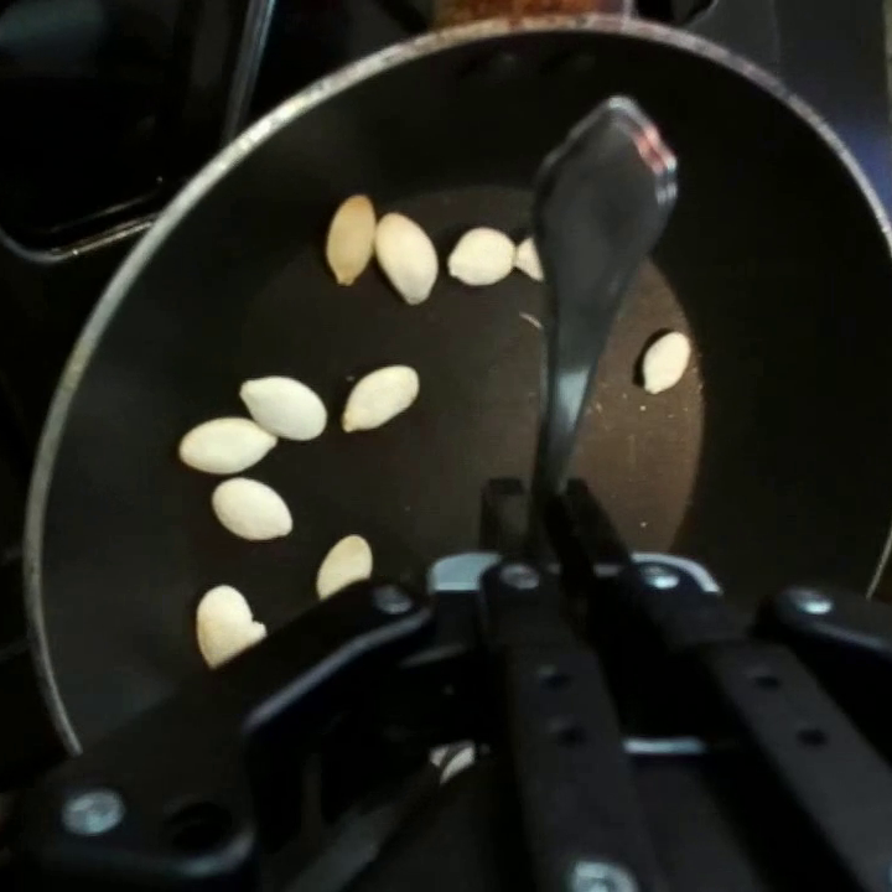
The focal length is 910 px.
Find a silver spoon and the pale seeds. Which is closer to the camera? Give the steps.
Silver spoon: at (579, 309), depth ≈ 14.8 cm
Pale seeds: at (284, 408), depth ≈ 19.9 cm
Comparison: 14.8 < 19.9
Answer: silver spoon
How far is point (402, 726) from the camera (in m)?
0.122
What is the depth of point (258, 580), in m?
0.211
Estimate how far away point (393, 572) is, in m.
0.223
